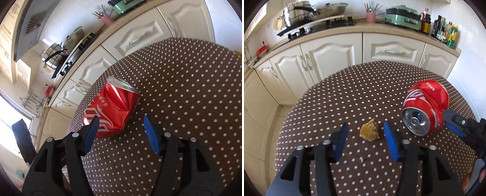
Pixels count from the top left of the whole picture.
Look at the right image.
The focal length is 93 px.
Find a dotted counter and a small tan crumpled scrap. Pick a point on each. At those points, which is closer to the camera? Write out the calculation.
Dotted counter: pixel (365, 84), depth ≈ 20.5 cm
Small tan crumpled scrap: pixel (369, 131), depth ≈ 12.6 cm
Depths: 12.6 < 20.5
Closer to the camera: small tan crumpled scrap
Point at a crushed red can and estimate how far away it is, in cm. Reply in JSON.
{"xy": [424, 108], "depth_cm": 10.3}
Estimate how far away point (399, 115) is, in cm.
15.9
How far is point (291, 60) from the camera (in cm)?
47.6
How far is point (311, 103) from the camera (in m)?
0.172
